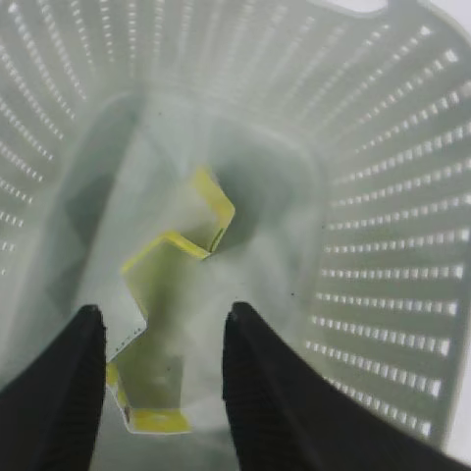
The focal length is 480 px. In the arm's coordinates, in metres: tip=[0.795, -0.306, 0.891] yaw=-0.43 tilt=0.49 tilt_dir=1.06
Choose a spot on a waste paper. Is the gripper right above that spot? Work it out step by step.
Waste paper: pixel (169, 291)
Going straight down, the gripper lands at: (148, 286)
Offset right in the image ≈ 0.009 m
Offset up in the image ≈ -0.003 m
Image right, in the arm's axes = (cos(yaw), sin(yaw)) = (cos(-0.43), sin(-0.43)) = (0.909, -0.417)
Image up, in the arm's axes = (-sin(yaw), cos(yaw)) = (0.417, 0.909)
Move = offset right * image right + offset up * image up = 0.009 * (0.909, -0.417) + (-0.003) * (0.417, 0.909) = (0.007, -0.006) m
Target = tip + move = (0.795, -0.306) + (0.007, -0.006) = (0.802, -0.312) m
Length of the move = sqrt(0.007^2 + (-0.006)^2) = 0.009 m
Lined up (within 0.02 m)? 0.009 < 0.02, so yes
